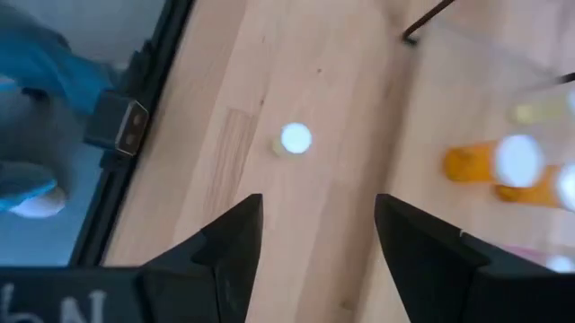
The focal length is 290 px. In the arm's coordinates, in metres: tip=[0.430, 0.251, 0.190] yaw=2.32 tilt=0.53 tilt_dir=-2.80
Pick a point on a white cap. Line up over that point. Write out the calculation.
White cap: at (519, 161)
Going straight down, the gripper lands at: (253, 202)
Gap right in the image ≈ 0.215 m
Gap up in the image ≈ 0.035 m
Image right, in the arm's axes = (cos(yaw), sin(yaw)) = (cos(2.32), sin(2.32)) = (-0.681, 0.732)
Image up, in the arm's axes = (-sin(yaw), cos(yaw)) = (-0.732, -0.681)
Move = gap right * image right + gap up * image up = 0.215 * (-0.681, 0.732) + 0.035 * (-0.732, -0.681) = (-0.172, 0.134) m
Target = tip + move = (0.430, 0.251) + (-0.172, 0.134) = (0.258, 0.385) m
Length of the move = sqrt((-0.172)^2 + 0.134^2) = 0.218 m
Already lined up (within 0.02 m)? 0.218 >= 0.02, so no
